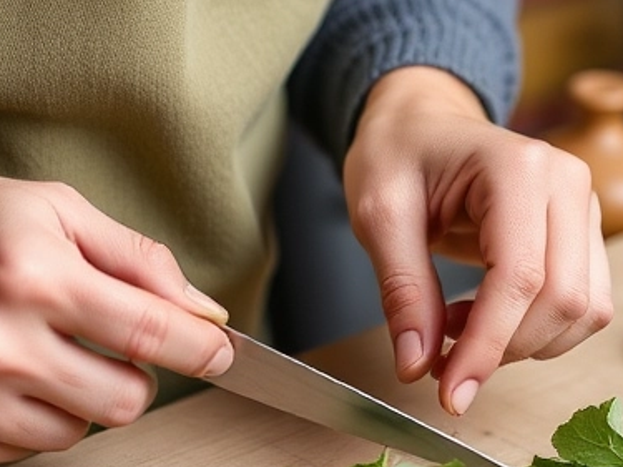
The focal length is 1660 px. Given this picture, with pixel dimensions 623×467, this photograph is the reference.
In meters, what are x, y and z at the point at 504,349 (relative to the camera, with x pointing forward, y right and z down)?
(0.93, 0.11, 0.07)

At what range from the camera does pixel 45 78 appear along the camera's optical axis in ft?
3.28

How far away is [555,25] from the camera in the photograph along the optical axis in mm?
2636

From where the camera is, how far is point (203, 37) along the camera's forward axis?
1049 millimetres

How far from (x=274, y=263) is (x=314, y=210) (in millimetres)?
52

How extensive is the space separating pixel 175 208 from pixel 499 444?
0.90 feet

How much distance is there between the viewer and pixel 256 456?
3.14 feet

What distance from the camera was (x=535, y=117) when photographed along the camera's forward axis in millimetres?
2612

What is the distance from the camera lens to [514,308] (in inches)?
36.2

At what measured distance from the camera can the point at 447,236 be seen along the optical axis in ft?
3.39

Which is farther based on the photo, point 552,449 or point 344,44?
point 344,44

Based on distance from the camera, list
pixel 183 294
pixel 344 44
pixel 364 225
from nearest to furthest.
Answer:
1. pixel 183 294
2. pixel 364 225
3. pixel 344 44

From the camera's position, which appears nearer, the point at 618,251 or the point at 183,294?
the point at 183,294

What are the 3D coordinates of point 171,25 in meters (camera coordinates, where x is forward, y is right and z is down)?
(1.00, -0.08, -0.12)

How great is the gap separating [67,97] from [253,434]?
23 cm

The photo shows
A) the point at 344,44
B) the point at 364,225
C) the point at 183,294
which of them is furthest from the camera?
the point at 344,44

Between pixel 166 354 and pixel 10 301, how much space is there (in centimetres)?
8

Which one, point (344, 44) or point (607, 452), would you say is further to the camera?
point (344, 44)

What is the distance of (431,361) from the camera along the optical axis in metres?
0.95

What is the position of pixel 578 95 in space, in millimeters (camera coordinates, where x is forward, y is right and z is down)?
(1324, 214, -111)

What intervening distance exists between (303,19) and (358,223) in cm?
18

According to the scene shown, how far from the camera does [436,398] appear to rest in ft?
3.38

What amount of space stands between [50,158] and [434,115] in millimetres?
239
